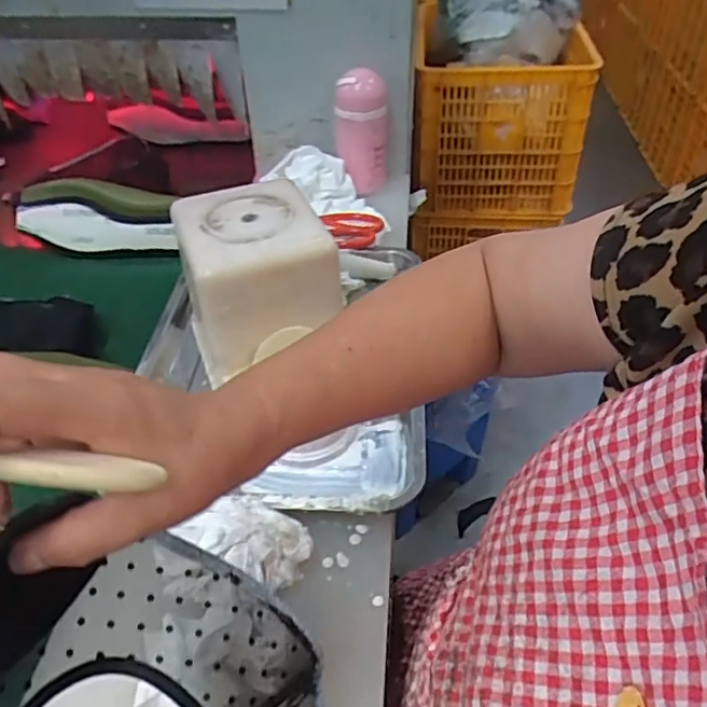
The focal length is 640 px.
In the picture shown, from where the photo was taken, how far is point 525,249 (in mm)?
394

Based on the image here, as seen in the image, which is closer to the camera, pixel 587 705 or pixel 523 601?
pixel 587 705

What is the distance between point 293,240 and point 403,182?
1.595 feet

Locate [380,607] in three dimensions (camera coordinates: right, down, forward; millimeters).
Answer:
(21, 191, 481)

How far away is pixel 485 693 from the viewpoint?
29.3 cm

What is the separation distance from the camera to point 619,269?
12.69 inches

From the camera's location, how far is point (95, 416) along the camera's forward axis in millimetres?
238

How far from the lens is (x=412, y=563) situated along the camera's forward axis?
1.556 m

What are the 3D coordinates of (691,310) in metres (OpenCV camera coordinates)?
(0.150, -0.019, 0.283)

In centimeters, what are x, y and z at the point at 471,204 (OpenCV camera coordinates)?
(31.3, -39.6, 169.3)

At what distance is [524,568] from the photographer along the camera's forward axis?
0.308m

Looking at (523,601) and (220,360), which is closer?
(523,601)

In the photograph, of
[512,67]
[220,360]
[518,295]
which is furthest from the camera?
[512,67]

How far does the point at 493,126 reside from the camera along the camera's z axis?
5.080 ft

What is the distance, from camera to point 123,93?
41.33 inches

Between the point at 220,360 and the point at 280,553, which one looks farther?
the point at 220,360

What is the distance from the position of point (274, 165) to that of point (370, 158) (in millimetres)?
148

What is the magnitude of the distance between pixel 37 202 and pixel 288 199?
1.762ft

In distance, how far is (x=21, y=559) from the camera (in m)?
0.247

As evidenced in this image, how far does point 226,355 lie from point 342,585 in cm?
22.9

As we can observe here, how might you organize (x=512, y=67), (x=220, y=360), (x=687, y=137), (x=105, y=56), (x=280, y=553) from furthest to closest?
(x=687, y=137), (x=512, y=67), (x=105, y=56), (x=220, y=360), (x=280, y=553)

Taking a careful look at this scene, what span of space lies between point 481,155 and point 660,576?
148.1 centimetres

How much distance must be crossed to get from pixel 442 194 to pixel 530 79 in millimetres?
343
